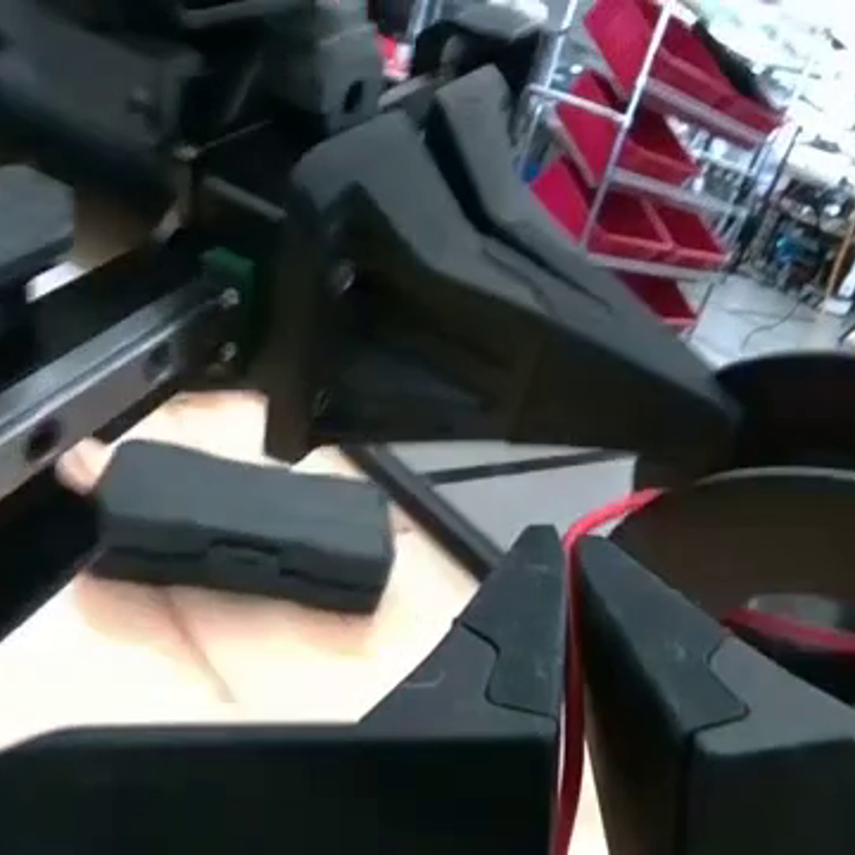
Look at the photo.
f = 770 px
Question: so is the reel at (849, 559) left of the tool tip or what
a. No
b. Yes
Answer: a

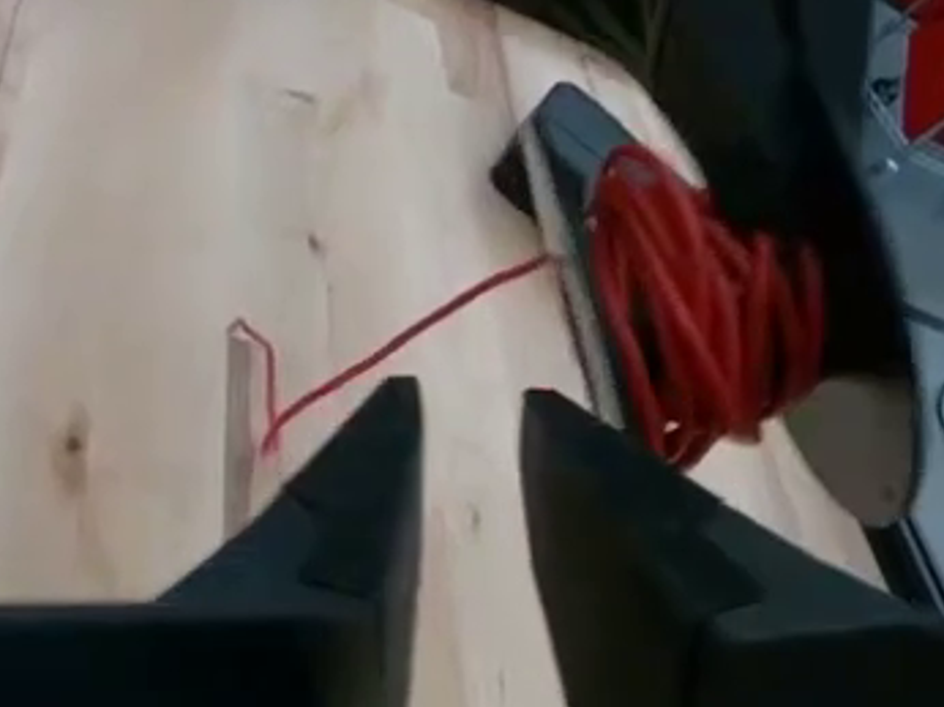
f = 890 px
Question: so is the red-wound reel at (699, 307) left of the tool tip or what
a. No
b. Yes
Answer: a

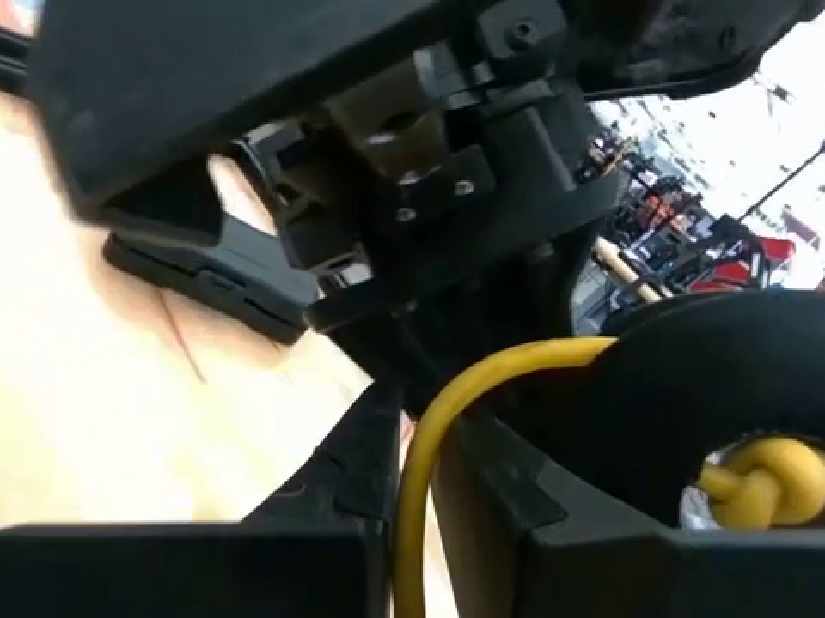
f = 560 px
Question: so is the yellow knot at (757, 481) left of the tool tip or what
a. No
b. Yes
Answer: a

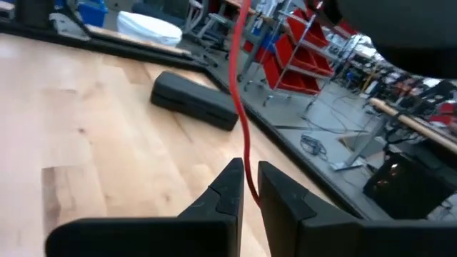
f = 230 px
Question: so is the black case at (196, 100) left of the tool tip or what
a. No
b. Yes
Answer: b

